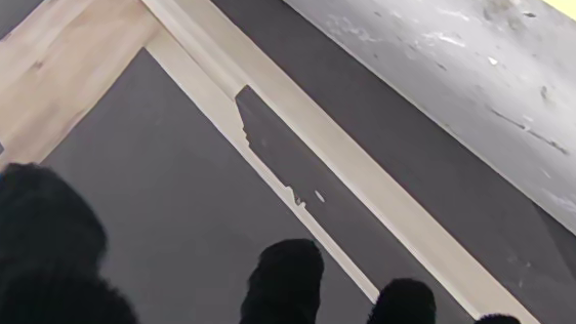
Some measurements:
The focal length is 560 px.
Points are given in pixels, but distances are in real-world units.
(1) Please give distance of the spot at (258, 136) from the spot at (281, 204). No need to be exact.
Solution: They're about 0.07 m apart.
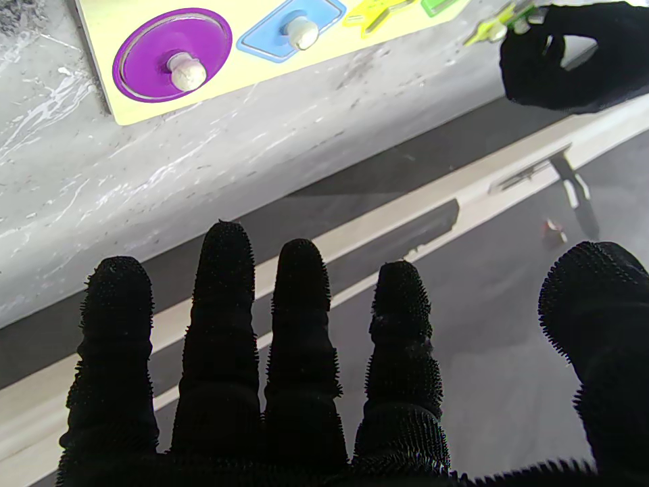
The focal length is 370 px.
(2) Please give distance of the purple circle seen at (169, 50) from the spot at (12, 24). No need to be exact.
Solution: They're about 0.05 m apart.
